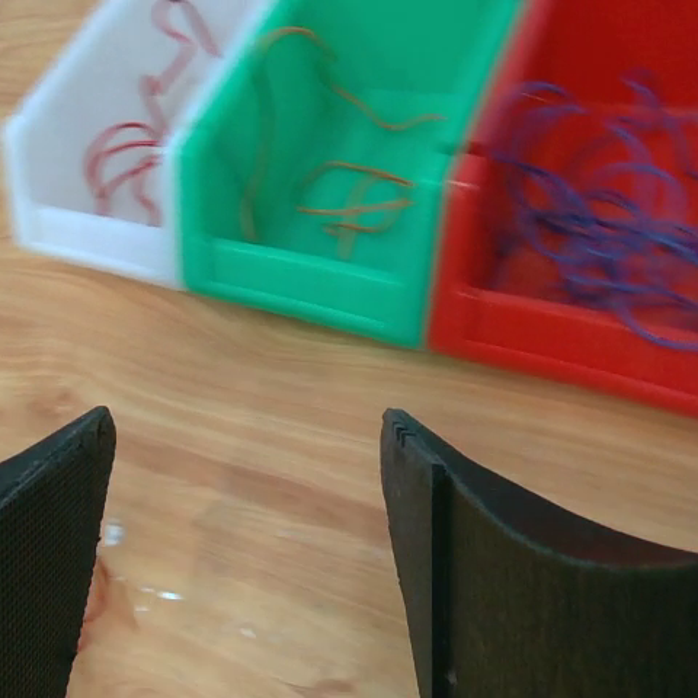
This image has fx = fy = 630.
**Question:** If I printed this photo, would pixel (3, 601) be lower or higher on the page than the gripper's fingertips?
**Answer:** Lower.

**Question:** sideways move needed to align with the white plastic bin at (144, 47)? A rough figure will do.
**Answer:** Left 76 mm.

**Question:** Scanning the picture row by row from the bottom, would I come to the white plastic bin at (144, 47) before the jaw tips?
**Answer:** No.

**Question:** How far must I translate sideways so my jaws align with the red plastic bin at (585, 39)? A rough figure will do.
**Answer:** Right 148 mm.

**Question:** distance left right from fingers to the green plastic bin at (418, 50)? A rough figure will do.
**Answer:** Right 82 mm.

